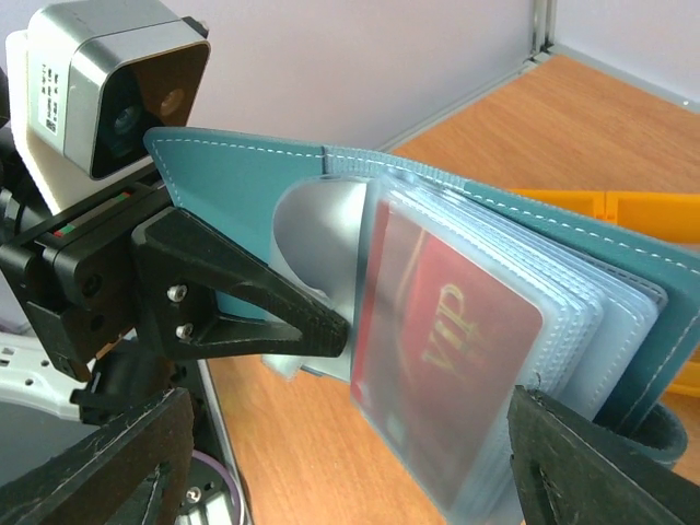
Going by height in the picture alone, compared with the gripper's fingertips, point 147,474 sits lower.
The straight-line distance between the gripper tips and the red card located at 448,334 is 3 cm.
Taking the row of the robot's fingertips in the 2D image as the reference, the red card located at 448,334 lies above it.
